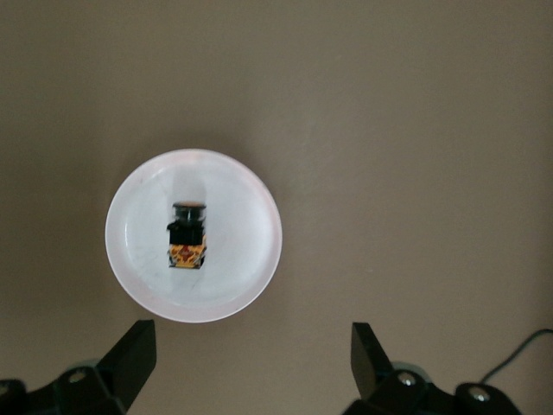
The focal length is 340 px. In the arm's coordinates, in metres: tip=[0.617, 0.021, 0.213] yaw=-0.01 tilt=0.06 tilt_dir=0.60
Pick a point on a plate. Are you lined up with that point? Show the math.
Plate: at (238, 264)
Spot straight below the gripper: (258, 248)
Gap right in the image ≈ -0.023 m
Gap up in the image ≈ -0.018 m
Image right, in the arm's axes = (cos(yaw), sin(yaw)) = (cos(-0.01), sin(-0.01)) = (1.000, -0.010)
Image up, in the arm's axes = (-sin(yaw), cos(yaw)) = (0.010, 1.000)
Move = gap right * image right + gap up * image up = -0.023 * (1.000, -0.010) + (-0.018) * (0.010, 1.000) = (-0.023, -0.018) m
Goal = tip + move = (0.617, 0.021) + (-0.023, -0.018) = (0.594, 0.003) m
Length of the move = sqrt((-0.023)^2 + (-0.018)^2) = 0.029 m
Lined up (within 0.02 m)? 0.029 >= 0.02, so no
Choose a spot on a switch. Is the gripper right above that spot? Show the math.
Switch: at (187, 235)
Spot straight below the gripper: (258, 248)
Gap right in the image ≈ -0.071 m
Gap up in the image ≈ 0.018 m
Image right, in the arm's axes = (cos(yaw), sin(yaw)) = (cos(-0.01), sin(-0.01)) = (1.000, -0.010)
Image up, in the arm's axes = (-sin(yaw), cos(yaw)) = (0.010, 1.000)
Move = gap right * image right + gap up * image up = -0.071 * (1.000, -0.010) + 0.018 * (0.010, 1.000) = (-0.071, 0.019) m
Goal = tip + move = (0.617, 0.021) + (-0.071, 0.019) = (0.546, 0.040) m
Length of the move = sqrt((-0.071)^2 + 0.019^2) = 0.073 m
Lined up (within 0.02 m)? 0.073 >= 0.02, so no
